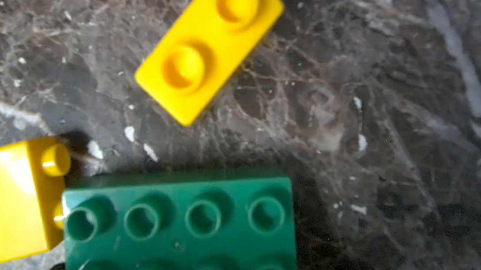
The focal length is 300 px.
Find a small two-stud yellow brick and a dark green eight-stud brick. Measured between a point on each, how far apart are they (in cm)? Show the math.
Small two-stud yellow brick: at (208, 43), depth: about 6.3 cm
Dark green eight-stud brick: at (182, 238), depth: about 8.1 cm
Difference across the image: about 4.6 cm
Depth difference = 8.1 - 6.3 = 1.8 cm
Straight-line distance = sqrt(difference across the image^2 + depth difference^2) = sqrt(4.6^2 + 1.8^2) = 4.9 cm
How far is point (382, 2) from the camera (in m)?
0.098
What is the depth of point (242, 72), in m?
0.101
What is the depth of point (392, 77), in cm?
9.8
